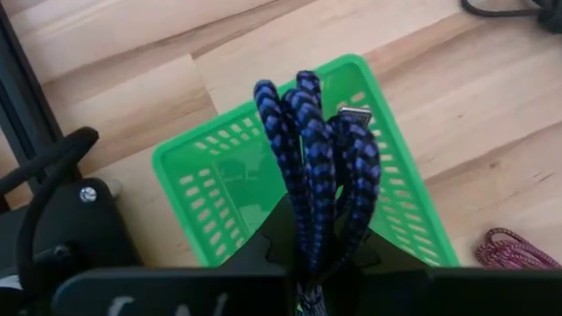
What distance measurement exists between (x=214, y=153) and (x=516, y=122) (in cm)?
20.3

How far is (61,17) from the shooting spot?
0.629 feet

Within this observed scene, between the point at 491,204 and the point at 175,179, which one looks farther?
the point at 491,204

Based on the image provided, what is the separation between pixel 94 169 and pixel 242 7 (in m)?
0.14

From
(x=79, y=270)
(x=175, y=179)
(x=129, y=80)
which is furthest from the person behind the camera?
(x=129, y=80)

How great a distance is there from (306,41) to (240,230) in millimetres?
131

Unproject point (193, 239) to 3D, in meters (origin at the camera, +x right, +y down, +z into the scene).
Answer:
(-0.042, 0.039, 0.144)

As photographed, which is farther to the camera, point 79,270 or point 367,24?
point 367,24

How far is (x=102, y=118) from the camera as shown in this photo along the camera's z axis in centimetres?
19.6

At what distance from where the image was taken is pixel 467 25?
0.20 metres

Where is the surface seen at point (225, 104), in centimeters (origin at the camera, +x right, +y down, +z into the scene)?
(-3.7, -3.5, 19.7)

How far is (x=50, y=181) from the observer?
0.539 feet

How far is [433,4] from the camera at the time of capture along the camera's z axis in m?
0.20

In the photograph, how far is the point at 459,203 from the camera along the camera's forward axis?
0.668 feet

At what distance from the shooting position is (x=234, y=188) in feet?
0.65

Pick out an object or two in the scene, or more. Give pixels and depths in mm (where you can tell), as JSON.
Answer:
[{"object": "green basket", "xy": [190, 188], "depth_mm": 158}, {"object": "tabletop", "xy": [497, 128], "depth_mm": 201}, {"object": "blue cable", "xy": [315, 166]}]

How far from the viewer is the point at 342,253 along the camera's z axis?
0.07 meters
